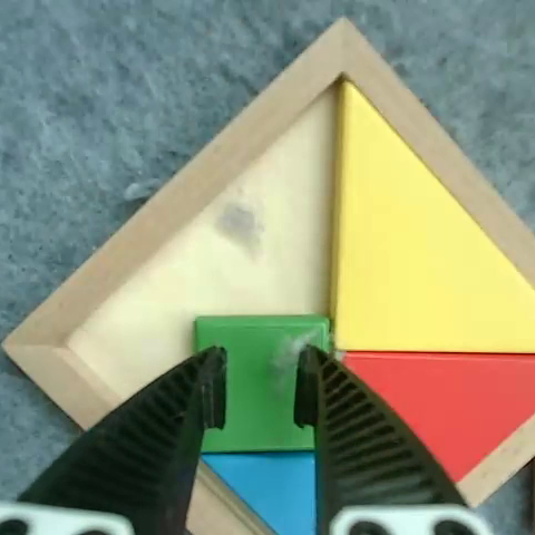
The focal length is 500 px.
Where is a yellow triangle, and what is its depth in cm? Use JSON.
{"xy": [416, 255], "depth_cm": 13.0}
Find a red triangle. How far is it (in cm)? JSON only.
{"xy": [439, 401], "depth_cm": 13.3}
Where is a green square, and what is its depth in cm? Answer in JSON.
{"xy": [261, 346], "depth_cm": 13.1}
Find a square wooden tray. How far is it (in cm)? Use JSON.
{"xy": [171, 195], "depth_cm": 12.6}
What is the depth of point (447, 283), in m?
0.131
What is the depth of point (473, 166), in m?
0.129
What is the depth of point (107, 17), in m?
0.131
